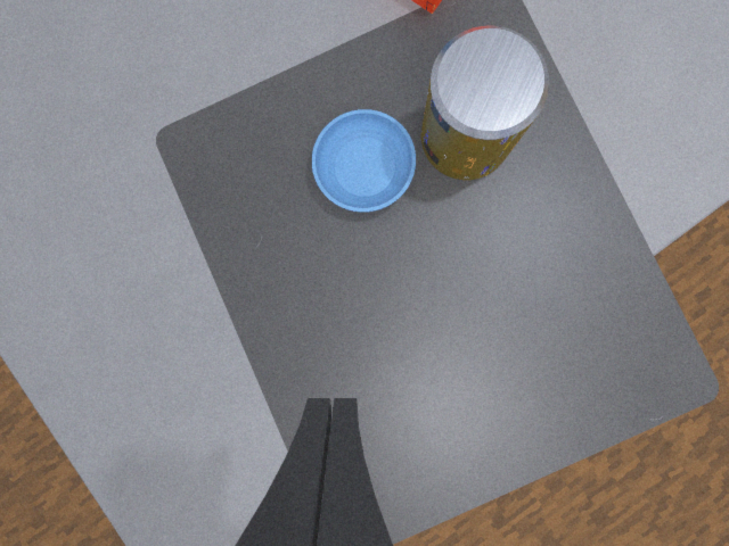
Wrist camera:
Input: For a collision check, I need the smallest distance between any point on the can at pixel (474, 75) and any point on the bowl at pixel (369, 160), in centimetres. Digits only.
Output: 0.9
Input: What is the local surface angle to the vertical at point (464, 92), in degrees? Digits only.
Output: 90
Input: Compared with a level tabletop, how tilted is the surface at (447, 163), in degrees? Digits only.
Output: 90
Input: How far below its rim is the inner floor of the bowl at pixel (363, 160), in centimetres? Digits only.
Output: 1.9
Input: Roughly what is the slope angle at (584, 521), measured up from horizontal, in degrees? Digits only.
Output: 0
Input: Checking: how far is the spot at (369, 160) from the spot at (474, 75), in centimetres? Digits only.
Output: 12.9
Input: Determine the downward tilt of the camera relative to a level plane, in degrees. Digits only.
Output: 85
